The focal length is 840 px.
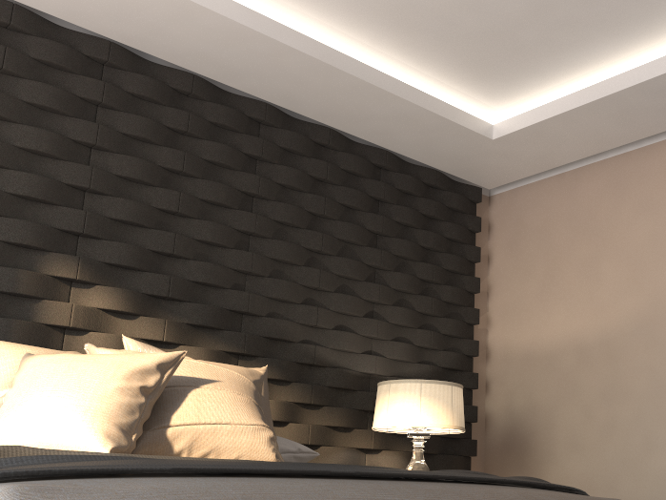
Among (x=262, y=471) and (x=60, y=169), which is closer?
(x=262, y=471)

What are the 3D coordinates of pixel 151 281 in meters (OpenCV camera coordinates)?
(-0.78, 0.14, 3.89)

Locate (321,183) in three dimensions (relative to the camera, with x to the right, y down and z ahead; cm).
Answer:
(-5, -36, 461)

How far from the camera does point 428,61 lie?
424 centimetres

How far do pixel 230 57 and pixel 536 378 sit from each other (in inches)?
96.5

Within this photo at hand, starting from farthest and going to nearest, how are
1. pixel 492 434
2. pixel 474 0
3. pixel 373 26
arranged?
pixel 492 434, pixel 373 26, pixel 474 0

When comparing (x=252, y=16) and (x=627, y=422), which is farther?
(x=627, y=422)

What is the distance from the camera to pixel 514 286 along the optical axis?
512 centimetres

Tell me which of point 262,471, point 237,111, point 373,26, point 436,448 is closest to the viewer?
point 262,471

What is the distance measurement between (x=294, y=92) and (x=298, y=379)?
1433 mm

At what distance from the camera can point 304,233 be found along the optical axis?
14.6ft

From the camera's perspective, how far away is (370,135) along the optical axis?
4.73 metres

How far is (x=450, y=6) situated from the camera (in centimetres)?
376

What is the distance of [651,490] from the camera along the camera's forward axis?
4024 mm

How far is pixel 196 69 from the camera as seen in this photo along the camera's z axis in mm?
4184

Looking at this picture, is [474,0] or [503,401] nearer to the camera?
[474,0]

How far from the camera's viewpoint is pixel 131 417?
254 cm

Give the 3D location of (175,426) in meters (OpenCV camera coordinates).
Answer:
(-0.48, 0.54, 2.70)

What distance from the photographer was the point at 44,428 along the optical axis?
97.0 inches

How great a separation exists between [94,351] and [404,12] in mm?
1999

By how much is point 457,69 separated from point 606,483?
2.31 m

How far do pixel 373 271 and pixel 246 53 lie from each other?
1.38 metres

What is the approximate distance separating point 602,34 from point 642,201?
3.51 feet
